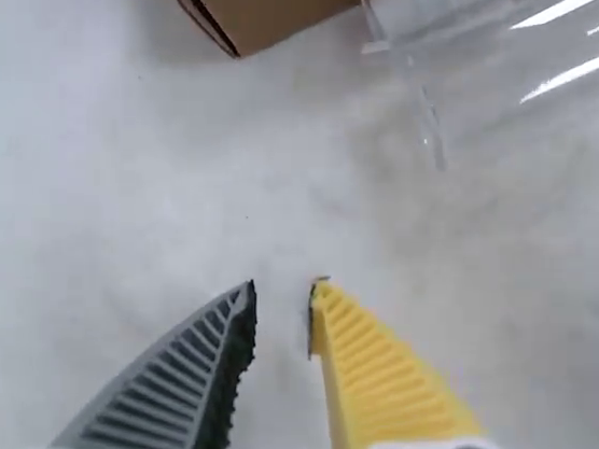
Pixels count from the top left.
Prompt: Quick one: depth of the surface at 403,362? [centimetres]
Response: 10.3 centimetres

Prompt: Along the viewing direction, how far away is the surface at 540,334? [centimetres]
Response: 14.3 centimetres

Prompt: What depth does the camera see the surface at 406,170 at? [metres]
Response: 0.162 metres

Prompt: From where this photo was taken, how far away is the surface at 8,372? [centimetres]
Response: 19.2 centimetres

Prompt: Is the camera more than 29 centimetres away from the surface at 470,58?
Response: no

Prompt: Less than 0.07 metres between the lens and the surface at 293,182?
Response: no

